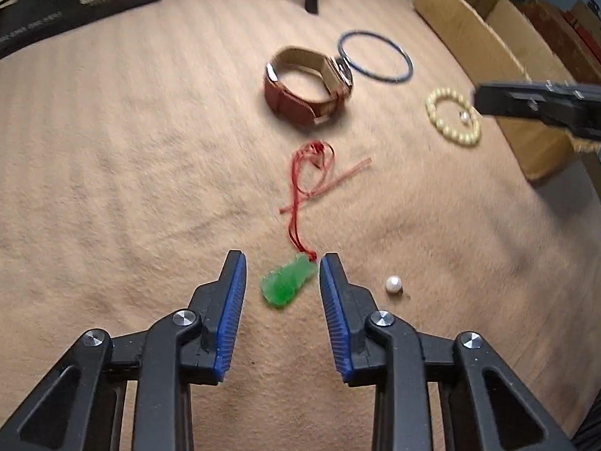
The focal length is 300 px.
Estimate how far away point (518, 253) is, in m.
0.18
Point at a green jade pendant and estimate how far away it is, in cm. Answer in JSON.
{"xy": [285, 281], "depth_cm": 14.8}
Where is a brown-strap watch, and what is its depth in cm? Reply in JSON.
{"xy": [299, 112], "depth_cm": 18.5}
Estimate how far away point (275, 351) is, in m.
0.13
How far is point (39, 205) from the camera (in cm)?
14.0
